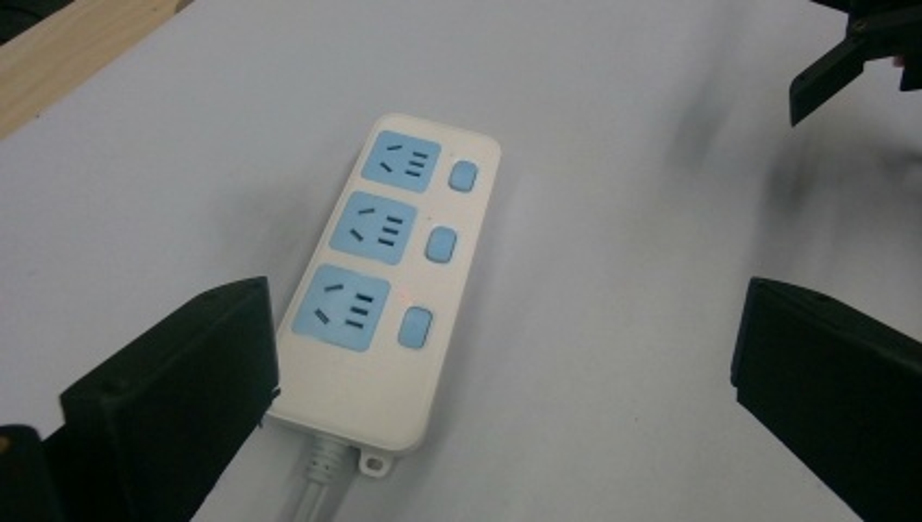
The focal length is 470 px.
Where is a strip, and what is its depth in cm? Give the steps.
Location: (388, 279)
Opposite edges: (292, 301), (449, 344)
Apparent size = sqrt((449 - 292)**2 + (344 - 301)**2) = 163 px
True size ~ 7.0 cm
Distance from the camera = focal length * true size / apparent size = 470 * 7.0 / 163 = 20.2 cm
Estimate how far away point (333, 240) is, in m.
0.217
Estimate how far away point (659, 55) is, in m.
0.338
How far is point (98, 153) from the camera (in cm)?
26.6
